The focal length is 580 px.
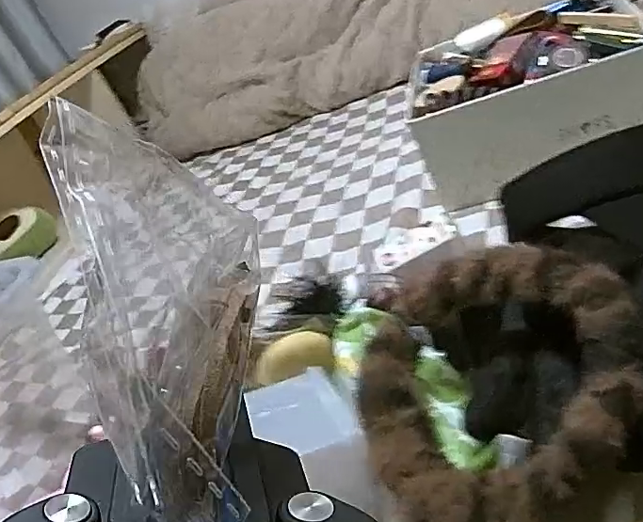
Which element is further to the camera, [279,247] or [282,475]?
[279,247]

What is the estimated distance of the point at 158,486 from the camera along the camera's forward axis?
8.5cm

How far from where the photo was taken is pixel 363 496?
1.057 feet

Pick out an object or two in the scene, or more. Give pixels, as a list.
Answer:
- flat clear bag [170,295]

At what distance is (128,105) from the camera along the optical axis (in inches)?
49.20

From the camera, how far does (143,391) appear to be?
88mm

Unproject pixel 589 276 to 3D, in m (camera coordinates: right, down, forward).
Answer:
(0.119, 0.007, 0.236)

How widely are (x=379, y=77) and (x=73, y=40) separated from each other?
95.9cm

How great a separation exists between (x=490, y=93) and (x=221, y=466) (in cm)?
57.6

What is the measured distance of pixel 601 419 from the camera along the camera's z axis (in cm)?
19.4

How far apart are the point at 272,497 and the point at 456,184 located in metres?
0.571

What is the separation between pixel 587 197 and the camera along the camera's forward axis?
317 millimetres

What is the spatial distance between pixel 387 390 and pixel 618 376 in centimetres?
11.9

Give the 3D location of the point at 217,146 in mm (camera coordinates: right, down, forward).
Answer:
(-210, -235, 1165)

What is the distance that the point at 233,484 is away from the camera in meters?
0.087

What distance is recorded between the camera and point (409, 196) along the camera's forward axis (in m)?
0.701

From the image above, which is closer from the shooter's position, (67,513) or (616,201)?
(67,513)

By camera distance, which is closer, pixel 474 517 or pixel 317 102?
pixel 474 517
